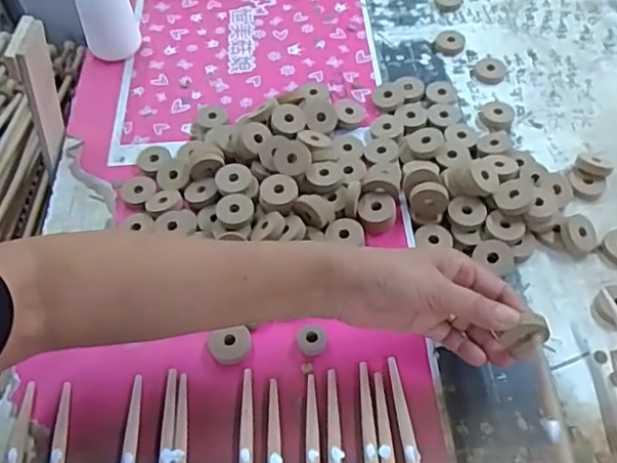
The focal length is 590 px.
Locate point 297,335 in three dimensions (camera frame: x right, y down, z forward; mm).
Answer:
(-9, 87, 493)

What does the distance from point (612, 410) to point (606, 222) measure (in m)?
0.18

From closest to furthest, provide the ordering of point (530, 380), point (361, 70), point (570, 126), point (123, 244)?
point (123, 244) → point (530, 380) → point (570, 126) → point (361, 70)

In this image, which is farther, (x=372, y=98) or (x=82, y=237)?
(x=372, y=98)

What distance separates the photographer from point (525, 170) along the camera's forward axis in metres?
0.57

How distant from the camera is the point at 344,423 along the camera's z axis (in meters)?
0.45

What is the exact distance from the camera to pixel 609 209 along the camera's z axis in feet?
1.84

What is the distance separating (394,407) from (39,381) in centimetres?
28.5

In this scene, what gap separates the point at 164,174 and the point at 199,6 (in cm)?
29.4

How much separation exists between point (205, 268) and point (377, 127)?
28.9cm

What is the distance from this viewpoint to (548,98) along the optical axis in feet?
2.13

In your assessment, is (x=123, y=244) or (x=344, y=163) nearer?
(x=123, y=244)

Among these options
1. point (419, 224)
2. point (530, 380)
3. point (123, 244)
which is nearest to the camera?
point (123, 244)

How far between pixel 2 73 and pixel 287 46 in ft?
1.58

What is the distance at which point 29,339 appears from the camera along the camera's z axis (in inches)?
14.79

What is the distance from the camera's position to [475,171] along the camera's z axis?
54.6cm

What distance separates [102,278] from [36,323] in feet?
0.16

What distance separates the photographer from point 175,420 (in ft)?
1.50

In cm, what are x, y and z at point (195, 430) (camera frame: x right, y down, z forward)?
(-8.7, 15.4, 45.6)

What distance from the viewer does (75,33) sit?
3.164ft

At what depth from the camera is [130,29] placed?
68.8 centimetres

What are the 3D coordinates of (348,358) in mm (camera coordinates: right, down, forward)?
(33, 103, 482)
